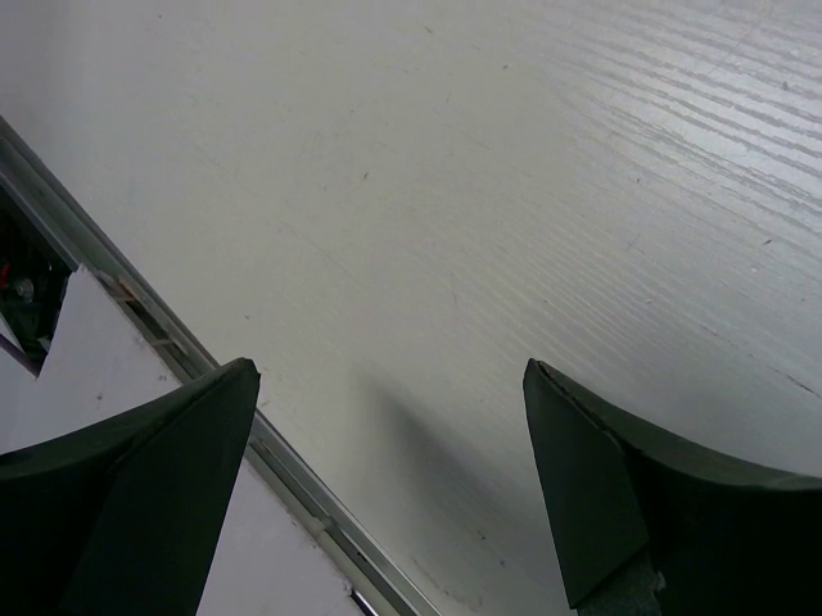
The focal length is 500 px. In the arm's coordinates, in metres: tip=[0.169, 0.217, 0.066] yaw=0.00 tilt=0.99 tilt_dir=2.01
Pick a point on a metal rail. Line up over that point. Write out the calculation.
Metal rail: at (53, 211)
Spot straight below the gripper: (471, 356)
Gap right in the image ≈ -0.360 m
Gap up in the image ≈ 0.090 m
Image right, in the arm's axes = (cos(yaw), sin(yaw)) = (cos(0.00), sin(0.00)) = (1.000, 0.000)
Image up, in the arm's axes = (-sin(yaw), cos(yaw)) = (0.000, 1.000)
Move = gap right × image right + gap up × image up = -0.360 × (1.000, 0.000) + 0.090 × (0.000, 1.000) = (-0.360, 0.090) m
Target = tip + move = (0.169, 0.217) + (-0.360, 0.090) = (-0.191, 0.307) m
Distance to move = √((-0.360)² + 0.090²) = 0.371 m
Lined up already (within 0.02 m)? 0.371 ≥ 0.02, so no
